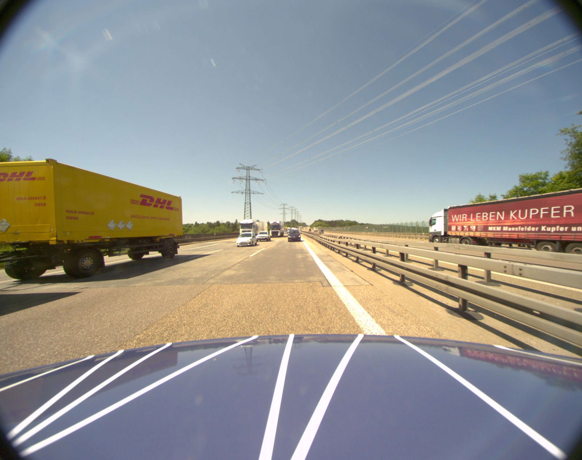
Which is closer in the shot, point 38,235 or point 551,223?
point 38,235

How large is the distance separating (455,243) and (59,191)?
26962 millimetres

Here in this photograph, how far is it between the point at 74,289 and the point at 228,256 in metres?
7.58

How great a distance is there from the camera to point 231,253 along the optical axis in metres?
15.6

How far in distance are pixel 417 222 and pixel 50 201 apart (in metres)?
47.8

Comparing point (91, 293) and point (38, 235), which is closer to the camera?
point (91, 293)

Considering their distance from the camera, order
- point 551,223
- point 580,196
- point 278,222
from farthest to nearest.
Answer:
point 278,222
point 551,223
point 580,196

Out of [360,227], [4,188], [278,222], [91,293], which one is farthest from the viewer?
[360,227]

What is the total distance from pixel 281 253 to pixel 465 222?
17.7m

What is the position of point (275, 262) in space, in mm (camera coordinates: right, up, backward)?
(-905, -1576, -10899)

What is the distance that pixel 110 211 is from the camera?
28.0 ft

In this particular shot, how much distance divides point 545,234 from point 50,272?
25629mm

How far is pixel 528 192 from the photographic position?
77.0 feet

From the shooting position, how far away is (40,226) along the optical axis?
657cm

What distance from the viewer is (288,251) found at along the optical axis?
1601 centimetres

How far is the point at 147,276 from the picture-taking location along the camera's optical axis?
8.06m

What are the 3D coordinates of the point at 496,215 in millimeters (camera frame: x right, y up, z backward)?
(15655, 1265, -15673)

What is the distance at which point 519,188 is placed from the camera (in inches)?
962

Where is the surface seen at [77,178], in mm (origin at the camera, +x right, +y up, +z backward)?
(-7665, 1898, -7286)

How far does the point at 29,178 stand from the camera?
21.5ft

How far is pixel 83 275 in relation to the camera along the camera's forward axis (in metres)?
7.43

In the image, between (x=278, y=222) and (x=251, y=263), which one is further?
(x=278, y=222)

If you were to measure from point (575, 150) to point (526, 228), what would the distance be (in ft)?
44.7
